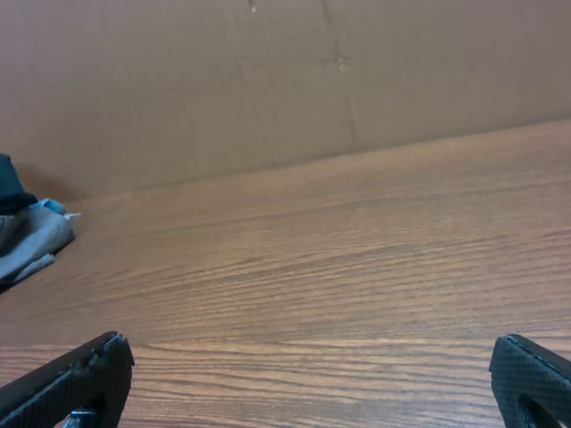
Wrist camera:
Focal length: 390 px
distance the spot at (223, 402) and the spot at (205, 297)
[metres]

Approximately 0.137 m.

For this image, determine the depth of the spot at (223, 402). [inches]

Depth: 11.7 in.

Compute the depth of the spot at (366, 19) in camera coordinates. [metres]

Roughly 0.519 m from the viewpoint.

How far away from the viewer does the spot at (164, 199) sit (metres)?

It's about 0.692 m away.

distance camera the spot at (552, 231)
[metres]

Around 0.343 m.

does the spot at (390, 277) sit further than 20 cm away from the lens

Yep

